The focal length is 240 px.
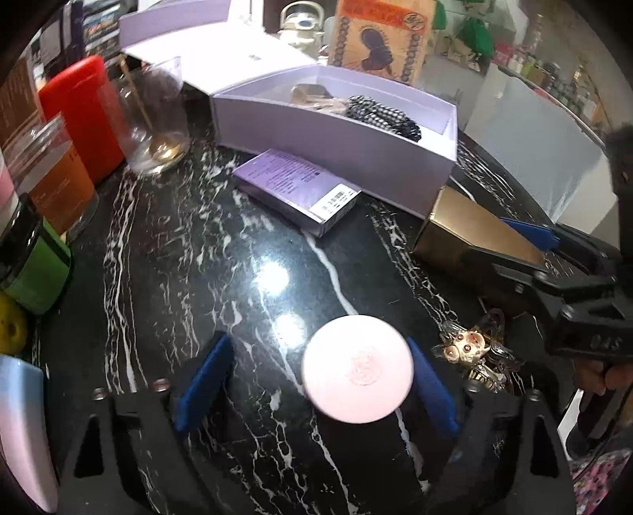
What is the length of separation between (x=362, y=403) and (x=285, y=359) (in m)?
0.046

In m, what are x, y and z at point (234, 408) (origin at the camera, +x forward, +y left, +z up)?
(0.100, 0.040, -0.069)

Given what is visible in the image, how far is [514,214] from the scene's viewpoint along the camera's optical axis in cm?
21.0

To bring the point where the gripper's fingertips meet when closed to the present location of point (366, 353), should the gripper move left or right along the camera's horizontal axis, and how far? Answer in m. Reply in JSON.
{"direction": "right", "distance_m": 0.022}

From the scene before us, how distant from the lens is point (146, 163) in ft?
0.573

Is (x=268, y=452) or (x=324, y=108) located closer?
(x=268, y=452)

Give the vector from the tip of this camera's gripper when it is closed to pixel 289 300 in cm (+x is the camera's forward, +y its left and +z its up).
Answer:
(0.5, 1.4, 1.7)

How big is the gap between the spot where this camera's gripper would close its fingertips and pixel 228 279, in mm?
60

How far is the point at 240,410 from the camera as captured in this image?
0.329 ft

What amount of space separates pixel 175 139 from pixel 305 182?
0.143m

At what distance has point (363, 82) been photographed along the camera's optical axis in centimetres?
28.4

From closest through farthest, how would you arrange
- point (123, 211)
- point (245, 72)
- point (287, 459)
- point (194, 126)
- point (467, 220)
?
point (287, 459) → point (467, 220) → point (123, 211) → point (245, 72) → point (194, 126)

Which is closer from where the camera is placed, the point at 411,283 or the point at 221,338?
the point at 221,338

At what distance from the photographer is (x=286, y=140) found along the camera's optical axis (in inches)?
7.31

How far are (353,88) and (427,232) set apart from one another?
0.991 feet

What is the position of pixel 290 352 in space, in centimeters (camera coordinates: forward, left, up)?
(11.9, 1.3, -4.3)

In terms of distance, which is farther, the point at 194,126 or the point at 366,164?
the point at 194,126

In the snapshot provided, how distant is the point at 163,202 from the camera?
0.171 meters

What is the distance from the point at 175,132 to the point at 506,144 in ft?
3.048

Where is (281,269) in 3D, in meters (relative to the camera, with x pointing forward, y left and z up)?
(0.146, 0.021, -0.001)

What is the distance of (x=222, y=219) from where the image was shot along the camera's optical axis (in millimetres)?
164

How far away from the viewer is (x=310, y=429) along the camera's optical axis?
0.098 metres

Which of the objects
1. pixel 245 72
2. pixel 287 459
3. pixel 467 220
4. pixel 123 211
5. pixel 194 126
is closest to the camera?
pixel 287 459

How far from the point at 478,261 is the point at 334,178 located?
116mm

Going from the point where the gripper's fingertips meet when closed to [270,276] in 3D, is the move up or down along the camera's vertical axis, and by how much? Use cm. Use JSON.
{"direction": "up", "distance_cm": 3.0}

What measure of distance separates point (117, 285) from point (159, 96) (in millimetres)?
156

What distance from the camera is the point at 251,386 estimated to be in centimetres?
10.8
